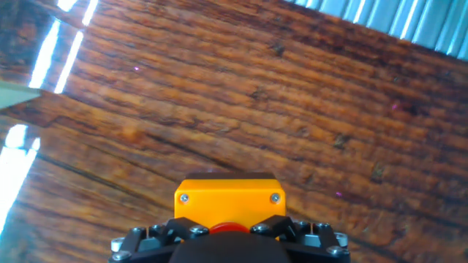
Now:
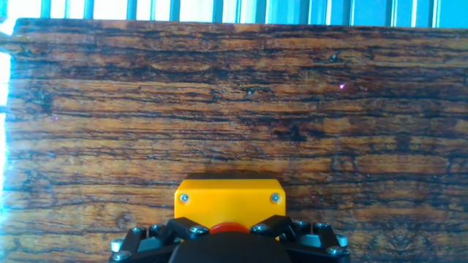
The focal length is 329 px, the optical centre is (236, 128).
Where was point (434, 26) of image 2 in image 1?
out of view
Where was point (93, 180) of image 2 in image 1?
[274, 111]
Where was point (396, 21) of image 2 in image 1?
out of view
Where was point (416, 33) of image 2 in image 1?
out of view
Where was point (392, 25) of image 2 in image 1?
out of view
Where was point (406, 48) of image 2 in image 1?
out of view
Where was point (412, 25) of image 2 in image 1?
out of view
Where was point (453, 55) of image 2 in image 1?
out of view
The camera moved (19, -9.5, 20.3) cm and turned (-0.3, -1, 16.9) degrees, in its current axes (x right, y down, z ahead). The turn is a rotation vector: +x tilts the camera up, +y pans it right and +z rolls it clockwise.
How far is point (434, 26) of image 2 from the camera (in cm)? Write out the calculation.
Same point in image 1: out of view, so can't triangulate
Depth by eye ≈ 30.9 cm
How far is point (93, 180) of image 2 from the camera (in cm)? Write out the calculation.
Same point in image 1: (274, 111)
Lens distortion: small
Corrected for the turn = (274, 111) rotated by (0.3, 1, -16.9) degrees = (273, 98)
Parallax in x = 273 - 93 = 180 px
Pixels from centre = 273 - 236 = 37 px
Depth = (focal length * move right - pixels from centre * move ahead) / parallax = (329 * 19 - 37 * 20.3) / 180 = (6251 - 751.1) / 180 = 5499.9 / 180 = 30.6 cm
